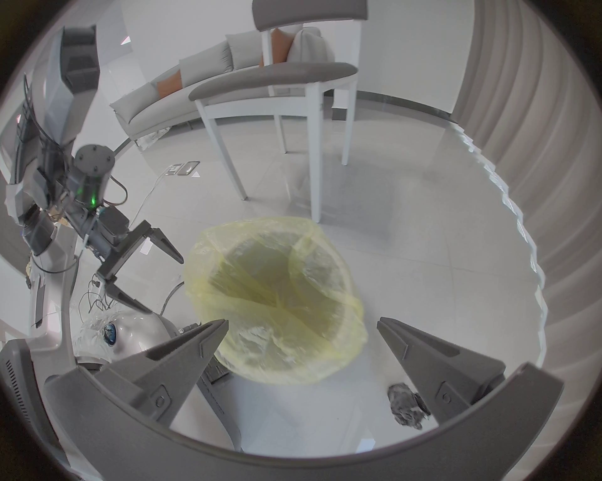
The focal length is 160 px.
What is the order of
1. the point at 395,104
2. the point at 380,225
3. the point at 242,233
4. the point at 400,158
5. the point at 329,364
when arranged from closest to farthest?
the point at 329,364, the point at 242,233, the point at 380,225, the point at 400,158, the point at 395,104

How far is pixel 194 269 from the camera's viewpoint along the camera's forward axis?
0.241 meters

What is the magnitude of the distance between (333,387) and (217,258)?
417 mm

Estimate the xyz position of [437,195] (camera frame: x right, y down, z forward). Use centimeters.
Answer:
(60.8, -19.9, 56.7)

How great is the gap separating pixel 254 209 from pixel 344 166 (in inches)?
17.62

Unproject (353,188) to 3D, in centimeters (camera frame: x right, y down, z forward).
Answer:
(21.5, -21.0, 61.8)

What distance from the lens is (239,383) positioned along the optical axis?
1.102 ft

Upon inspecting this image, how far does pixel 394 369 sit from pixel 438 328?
0.177 metres

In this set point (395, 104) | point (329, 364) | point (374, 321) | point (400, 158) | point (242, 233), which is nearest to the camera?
point (329, 364)

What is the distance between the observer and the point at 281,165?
739 millimetres

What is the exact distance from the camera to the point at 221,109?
0.308 m

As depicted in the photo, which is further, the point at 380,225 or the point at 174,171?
the point at 174,171

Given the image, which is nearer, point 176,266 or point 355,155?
point 176,266

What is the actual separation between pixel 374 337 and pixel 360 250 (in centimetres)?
25.8

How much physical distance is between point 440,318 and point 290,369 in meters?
0.475

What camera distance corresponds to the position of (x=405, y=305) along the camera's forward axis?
393mm

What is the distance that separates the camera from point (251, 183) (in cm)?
69.5

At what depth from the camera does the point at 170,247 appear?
23.2 centimetres

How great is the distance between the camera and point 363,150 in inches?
29.66

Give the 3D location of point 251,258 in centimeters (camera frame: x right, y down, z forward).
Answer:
(-8.4, 3.0, 27.6)

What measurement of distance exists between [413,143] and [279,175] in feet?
2.833

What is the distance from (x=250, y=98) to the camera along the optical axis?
0.864 feet

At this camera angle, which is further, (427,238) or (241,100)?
(427,238)
